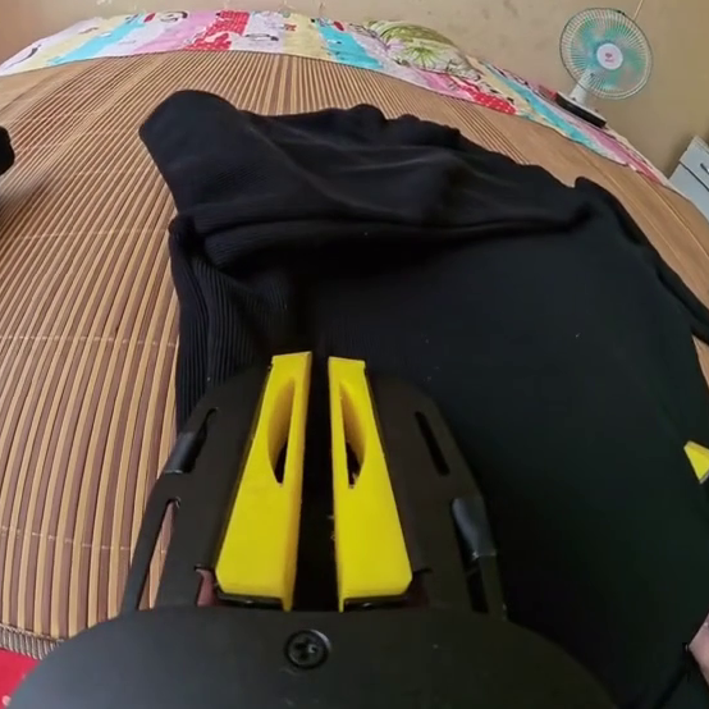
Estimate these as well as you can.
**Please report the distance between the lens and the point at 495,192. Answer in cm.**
About 40.2 centimeters from the camera.

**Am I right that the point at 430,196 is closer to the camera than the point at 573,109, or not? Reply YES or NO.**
YES

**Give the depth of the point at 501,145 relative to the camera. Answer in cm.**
65.0 centimeters or so.

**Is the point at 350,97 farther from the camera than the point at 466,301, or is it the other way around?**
It would be the point at 350,97.

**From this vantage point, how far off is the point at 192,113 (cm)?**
Maybe 27.7 centimeters.

